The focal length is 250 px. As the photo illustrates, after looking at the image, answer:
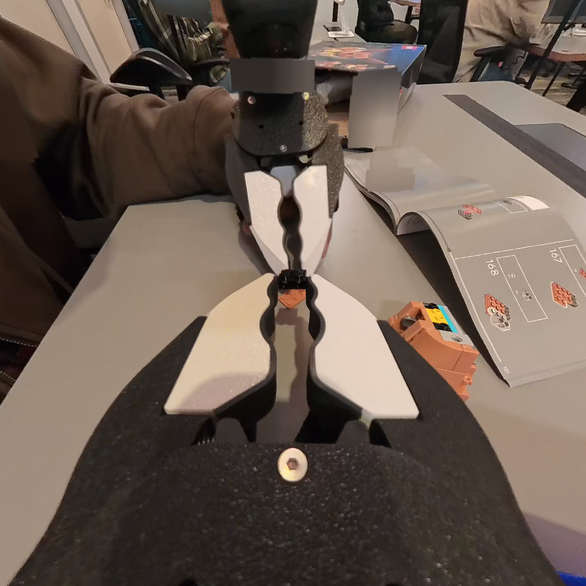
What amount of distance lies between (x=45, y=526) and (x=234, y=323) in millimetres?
164

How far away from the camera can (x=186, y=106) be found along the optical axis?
26.4 centimetres

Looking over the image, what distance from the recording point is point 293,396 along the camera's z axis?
169mm

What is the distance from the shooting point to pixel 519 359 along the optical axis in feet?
0.58

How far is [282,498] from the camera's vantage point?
0.04 meters

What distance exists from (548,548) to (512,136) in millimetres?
542

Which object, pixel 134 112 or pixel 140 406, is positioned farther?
pixel 134 112

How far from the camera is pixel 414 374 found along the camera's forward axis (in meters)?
0.07

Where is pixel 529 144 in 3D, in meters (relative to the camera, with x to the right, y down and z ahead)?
(0.379, -0.238, 0.394)

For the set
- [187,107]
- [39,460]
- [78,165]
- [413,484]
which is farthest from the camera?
[78,165]

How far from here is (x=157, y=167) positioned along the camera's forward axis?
0.29 metres

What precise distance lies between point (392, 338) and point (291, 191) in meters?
0.16

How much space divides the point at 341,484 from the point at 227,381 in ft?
0.13

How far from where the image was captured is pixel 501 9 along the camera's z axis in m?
1.42

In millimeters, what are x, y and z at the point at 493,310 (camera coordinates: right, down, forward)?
(154, 14, 189)

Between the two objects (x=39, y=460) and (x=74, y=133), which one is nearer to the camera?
(x=39, y=460)

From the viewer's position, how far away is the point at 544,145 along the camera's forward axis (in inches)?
15.35

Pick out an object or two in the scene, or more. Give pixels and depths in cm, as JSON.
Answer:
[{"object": "orange plate", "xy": [291, 298], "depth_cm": 21.7}, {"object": "open instruction booklet", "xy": [475, 237], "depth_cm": 21.0}]
